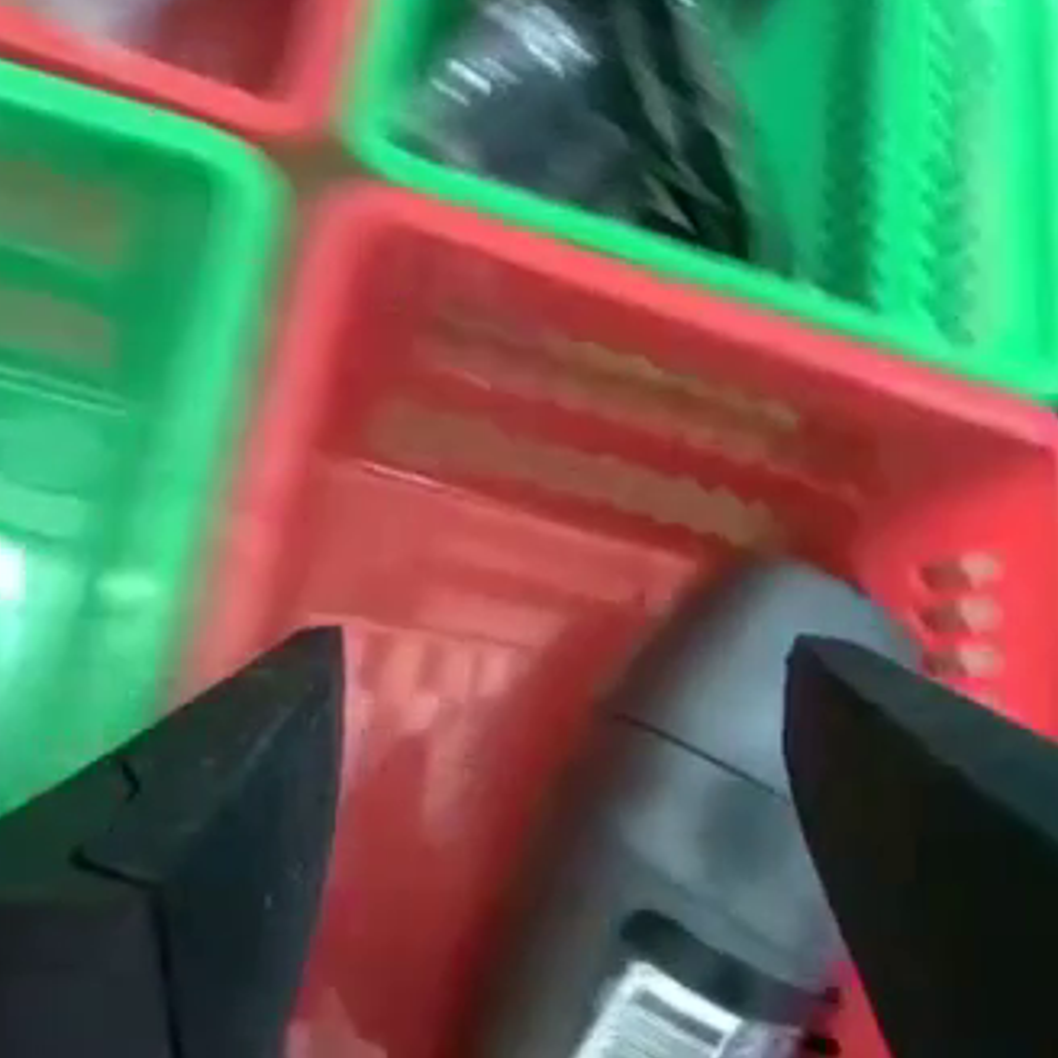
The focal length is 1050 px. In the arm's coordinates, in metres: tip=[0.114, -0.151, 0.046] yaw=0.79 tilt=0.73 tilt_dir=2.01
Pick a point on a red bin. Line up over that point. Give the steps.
Red bin: at (553, 433)
Spot straight below the gripper: (412, 729)
Gap right in the picture ≈ 0.016 m
Gap up in the picture ≈ 0.042 m
Picture right, in the arm's axes = (cos(yaw), sin(yaw)) = (cos(0.79), sin(0.79)) = (0.704, 0.710)
Picture up, in the arm's axes = (-sin(yaw), cos(yaw)) = (-0.710, 0.704)
Move = gap right × picture right + gap up × picture up = 0.016 × (0.704, 0.710) + 0.042 × (-0.710, 0.704) = (-0.019, 0.041) m
Target = tip + move = (0.114, -0.151) + (-0.019, 0.041) = (0.095, -0.110) m
Length of the move = √((-0.019)² + 0.041²) = 0.045 m
Lined up before moving (within 0.02 m)? 0.045 ≥ 0.02, so no
